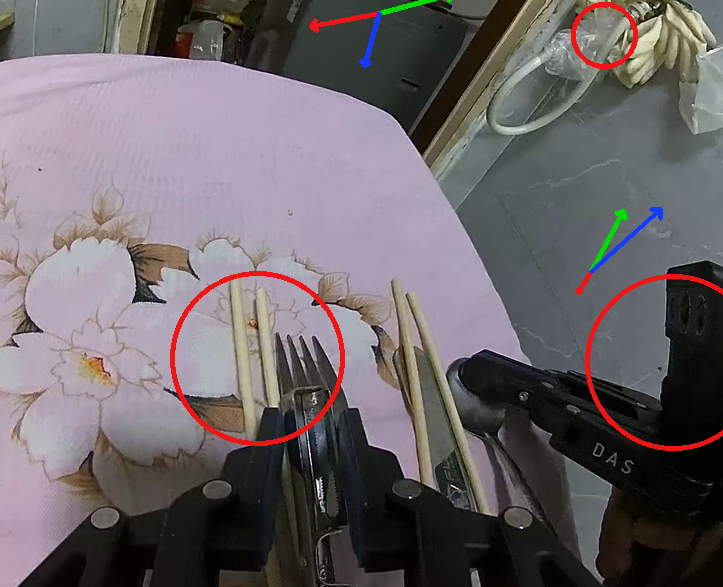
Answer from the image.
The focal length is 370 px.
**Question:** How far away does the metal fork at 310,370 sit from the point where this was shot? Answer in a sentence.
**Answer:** The distance from the camera to the metal fork at 310,370 comes out to 155 mm.

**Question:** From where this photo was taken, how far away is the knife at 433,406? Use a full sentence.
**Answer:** From the lens, the knife at 433,406 is about 174 mm away.

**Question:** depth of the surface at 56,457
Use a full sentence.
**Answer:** From the lens, the surface at 56,457 is about 82 mm away.

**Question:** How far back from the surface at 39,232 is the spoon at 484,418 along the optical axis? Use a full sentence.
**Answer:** Compared with the surface at 39,232, the spoon at 484,418 is farther from the lens by 61 mm.

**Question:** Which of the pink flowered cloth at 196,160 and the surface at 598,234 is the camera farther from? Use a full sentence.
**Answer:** Of the pink flowered cloth at 196,160 and the surface at 598,234, the one farther from the camera is the surface at 598,234.

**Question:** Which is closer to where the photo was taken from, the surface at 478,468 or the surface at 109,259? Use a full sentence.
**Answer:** Of the surface at 478,468 and the surface at 109,259, the camera is closer to the surface at 109,259.

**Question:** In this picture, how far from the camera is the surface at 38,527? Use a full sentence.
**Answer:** The range from the camera to the surface at 38,527 is 64 mm.

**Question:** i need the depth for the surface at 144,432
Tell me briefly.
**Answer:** The depth of the surface at 144,432 is 104 mm.

